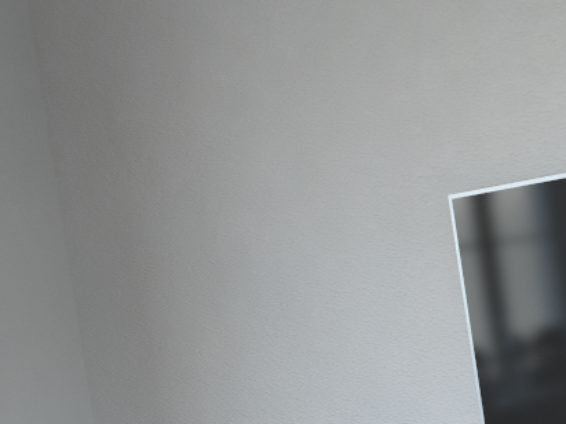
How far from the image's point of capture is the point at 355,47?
2951 mm

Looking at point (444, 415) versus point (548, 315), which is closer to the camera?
point (548, 315)

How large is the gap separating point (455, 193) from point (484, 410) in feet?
1.62

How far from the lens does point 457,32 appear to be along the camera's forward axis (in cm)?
273

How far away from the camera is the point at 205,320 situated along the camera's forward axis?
3435 millimetres

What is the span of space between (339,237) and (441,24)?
597 millimetres

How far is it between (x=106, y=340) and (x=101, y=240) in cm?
31

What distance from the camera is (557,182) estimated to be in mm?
2522

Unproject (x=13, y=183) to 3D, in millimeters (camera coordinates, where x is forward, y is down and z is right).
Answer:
(3810, -85, -830)

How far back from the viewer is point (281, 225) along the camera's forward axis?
318cm

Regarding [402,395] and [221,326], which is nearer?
[402,395]

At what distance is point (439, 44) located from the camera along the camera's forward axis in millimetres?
2766

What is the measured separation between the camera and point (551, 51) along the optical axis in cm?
256

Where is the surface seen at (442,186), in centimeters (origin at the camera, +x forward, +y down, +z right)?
(279, -6, 37)

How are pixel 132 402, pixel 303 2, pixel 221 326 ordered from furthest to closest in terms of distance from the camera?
pixel 132 402 → pixel 221 326 → pixel 303 2

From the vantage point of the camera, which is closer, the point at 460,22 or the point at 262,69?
the point at 460,22

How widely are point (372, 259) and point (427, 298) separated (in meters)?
0.19

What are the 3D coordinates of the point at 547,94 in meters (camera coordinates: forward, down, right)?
(2.57, -0.25, 0.56)

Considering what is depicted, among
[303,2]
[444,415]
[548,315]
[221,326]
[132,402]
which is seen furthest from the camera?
[132,402]

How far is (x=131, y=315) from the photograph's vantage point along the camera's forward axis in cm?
369

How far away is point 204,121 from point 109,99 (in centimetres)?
44

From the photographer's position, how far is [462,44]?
272 centimetres

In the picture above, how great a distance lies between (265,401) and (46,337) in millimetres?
874
